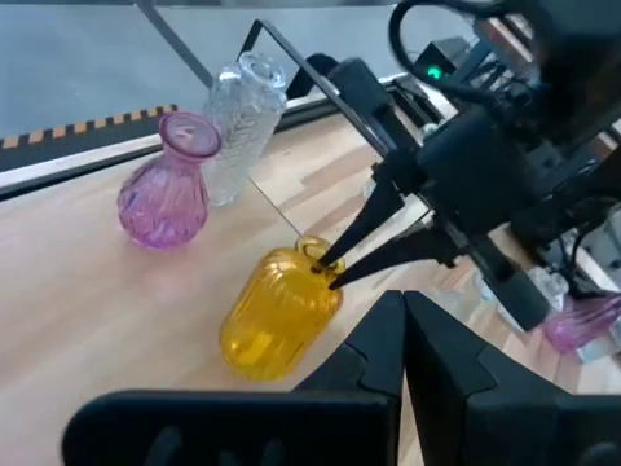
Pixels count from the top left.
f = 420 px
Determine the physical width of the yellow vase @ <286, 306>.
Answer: It measures about 5.5 cm.
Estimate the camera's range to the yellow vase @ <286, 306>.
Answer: Looks like 25.1 cm.
